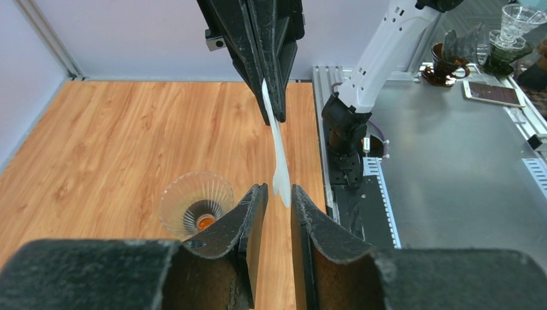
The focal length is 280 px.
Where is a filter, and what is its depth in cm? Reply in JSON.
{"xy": [196, 201], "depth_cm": 40.7}
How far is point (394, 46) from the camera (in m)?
0.453
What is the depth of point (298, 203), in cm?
11.4
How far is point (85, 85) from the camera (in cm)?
78.8
